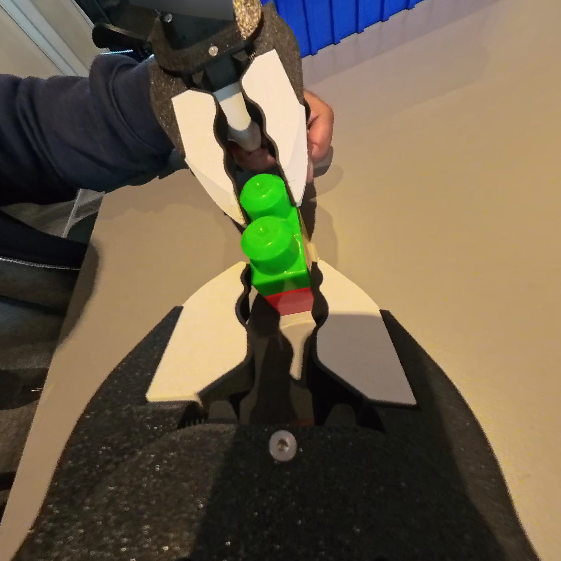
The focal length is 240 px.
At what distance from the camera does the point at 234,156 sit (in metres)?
0.209

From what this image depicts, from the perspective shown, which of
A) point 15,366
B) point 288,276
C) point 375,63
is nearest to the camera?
point 288,276

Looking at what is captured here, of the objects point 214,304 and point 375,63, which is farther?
point 375,63

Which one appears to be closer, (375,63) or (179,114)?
(179,114)

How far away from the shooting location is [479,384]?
0.125 m

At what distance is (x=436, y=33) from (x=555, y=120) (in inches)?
7.22

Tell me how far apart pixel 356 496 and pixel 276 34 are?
8.34 inches

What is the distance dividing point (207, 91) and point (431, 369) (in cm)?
18.6

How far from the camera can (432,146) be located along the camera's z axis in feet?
0.660

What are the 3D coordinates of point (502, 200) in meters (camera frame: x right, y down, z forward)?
(0.154, -0.056, 0.163)

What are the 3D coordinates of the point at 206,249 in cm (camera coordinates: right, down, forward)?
(-7.2, -3.0, 22.9)

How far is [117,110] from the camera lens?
0.789ft

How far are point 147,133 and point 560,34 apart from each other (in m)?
0.401

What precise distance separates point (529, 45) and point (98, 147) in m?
0.444

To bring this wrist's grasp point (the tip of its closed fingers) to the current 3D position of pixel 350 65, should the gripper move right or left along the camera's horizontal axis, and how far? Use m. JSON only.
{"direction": "right", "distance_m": 0.085}

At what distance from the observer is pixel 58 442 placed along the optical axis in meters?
0.186

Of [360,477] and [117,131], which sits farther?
[117,131]

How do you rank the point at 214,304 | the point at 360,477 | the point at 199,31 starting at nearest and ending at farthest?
the point at 360,477, the point at 214,304, the point at 199,31

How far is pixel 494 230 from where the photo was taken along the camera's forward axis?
15.6 cm

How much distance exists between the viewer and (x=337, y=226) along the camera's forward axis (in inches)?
7.70

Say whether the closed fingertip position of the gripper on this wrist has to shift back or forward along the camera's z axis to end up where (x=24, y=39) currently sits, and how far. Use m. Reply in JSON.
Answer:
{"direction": "forward", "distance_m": 1.769}

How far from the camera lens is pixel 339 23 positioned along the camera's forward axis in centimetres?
30.6

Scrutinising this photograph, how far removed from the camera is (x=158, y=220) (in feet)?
0.895

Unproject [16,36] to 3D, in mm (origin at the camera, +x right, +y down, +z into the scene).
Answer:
(-2091, -1929, 1865)

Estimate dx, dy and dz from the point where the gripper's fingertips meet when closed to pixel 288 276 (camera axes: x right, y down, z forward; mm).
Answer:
(4, 6, -24)

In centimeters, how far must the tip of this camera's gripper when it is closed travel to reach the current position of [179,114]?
11.5

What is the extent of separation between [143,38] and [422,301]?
21.95 inches
